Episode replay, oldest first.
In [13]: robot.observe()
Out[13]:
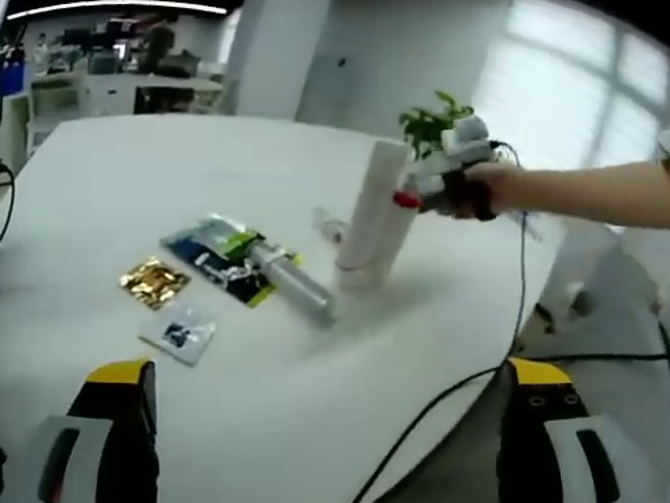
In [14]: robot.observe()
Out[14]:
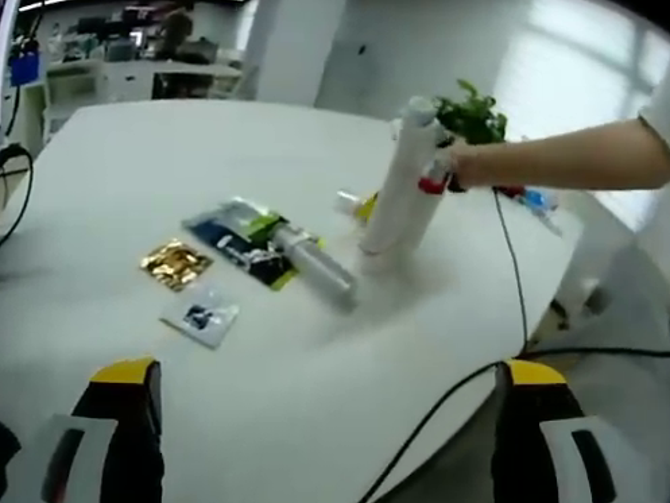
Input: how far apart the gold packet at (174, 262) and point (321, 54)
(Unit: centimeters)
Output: 313.2
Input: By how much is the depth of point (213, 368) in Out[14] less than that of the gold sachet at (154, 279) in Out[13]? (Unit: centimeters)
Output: 6.4
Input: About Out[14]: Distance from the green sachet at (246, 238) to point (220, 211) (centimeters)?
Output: 6.9
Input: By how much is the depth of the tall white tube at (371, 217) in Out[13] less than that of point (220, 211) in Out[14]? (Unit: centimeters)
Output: 6.3
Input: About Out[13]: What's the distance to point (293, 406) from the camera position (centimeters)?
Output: 21.7
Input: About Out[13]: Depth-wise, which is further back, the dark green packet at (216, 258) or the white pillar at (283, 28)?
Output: white pillar
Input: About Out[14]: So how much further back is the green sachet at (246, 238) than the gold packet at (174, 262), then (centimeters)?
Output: 6.5
